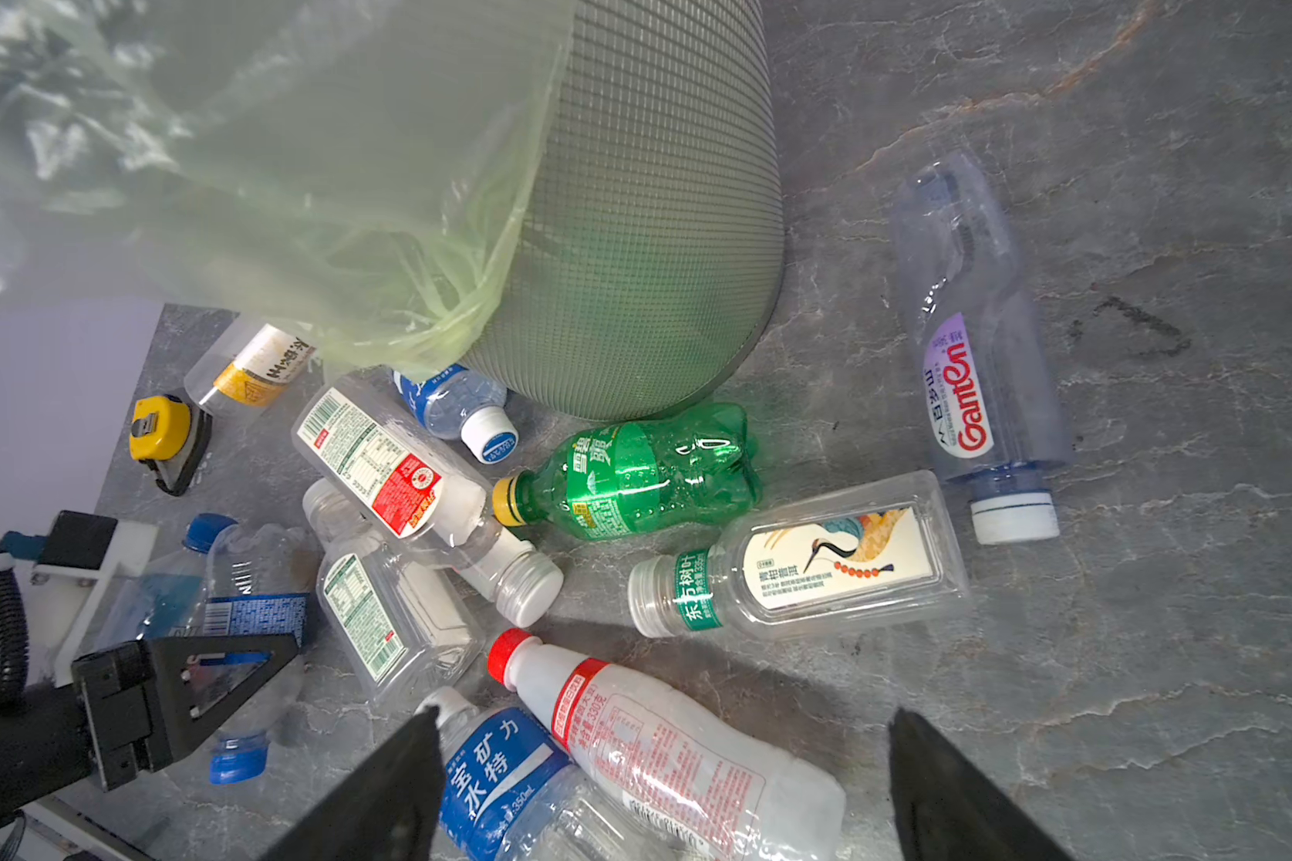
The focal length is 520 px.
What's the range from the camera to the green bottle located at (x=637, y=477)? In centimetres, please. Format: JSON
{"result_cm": 27.4}
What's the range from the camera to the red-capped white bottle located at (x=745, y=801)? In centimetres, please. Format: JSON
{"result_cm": 22.1}
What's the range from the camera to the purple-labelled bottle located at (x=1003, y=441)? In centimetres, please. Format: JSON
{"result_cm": 22.6}
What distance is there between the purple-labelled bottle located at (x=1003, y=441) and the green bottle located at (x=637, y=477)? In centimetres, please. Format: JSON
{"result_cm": 16.9}
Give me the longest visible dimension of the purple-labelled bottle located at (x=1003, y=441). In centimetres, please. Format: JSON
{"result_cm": 17.9}
